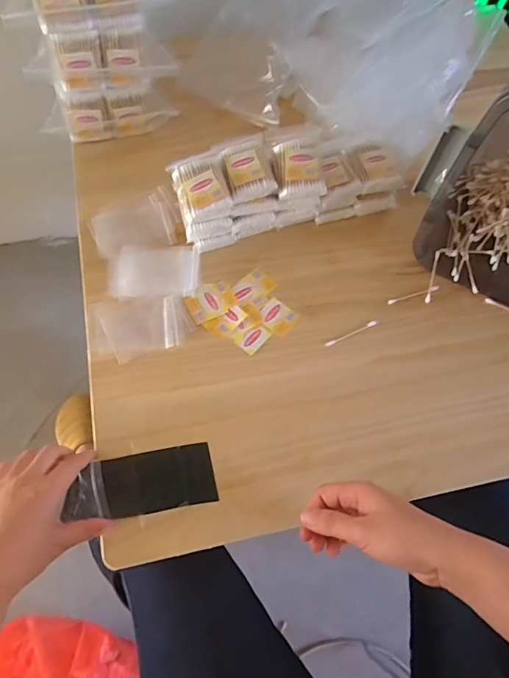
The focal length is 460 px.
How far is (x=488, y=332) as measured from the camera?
553 mm

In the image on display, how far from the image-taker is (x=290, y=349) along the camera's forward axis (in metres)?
0.551

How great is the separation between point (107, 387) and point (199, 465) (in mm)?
135

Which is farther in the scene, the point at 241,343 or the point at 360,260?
the point at 360,260

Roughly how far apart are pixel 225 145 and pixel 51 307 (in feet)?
2.221

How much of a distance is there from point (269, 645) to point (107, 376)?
0.327 metres

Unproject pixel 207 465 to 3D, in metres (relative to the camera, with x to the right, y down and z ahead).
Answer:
(-0.051, 0.136, 0.494)

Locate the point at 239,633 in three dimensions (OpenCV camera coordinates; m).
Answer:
(-0.015, 0.292, 0.455)

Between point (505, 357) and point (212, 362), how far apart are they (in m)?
0.345

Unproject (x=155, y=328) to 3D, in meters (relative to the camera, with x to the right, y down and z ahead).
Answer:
(-0.118, -0.013, 0.547)

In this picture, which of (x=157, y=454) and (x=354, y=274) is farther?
(x=354, y=274)

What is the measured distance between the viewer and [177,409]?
51.5 cm

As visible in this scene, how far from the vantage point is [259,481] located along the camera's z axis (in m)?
0.491

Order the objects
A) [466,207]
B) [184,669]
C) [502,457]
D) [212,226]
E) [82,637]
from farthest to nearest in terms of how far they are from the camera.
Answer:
[82,637] > [466,207] > [212,226] > [502,457] > [184,669]

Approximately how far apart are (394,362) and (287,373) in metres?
0.129

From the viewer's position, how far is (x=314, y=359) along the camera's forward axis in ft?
1.796

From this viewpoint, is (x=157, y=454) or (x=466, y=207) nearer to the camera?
(x=157, y=454)

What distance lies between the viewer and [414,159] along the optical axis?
0.616 m

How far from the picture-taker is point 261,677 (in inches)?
17.06

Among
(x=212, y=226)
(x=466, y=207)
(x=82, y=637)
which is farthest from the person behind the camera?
(x=82, y=637)

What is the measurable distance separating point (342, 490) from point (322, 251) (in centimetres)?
33.3

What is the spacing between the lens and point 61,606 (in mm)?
906

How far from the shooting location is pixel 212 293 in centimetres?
57.3
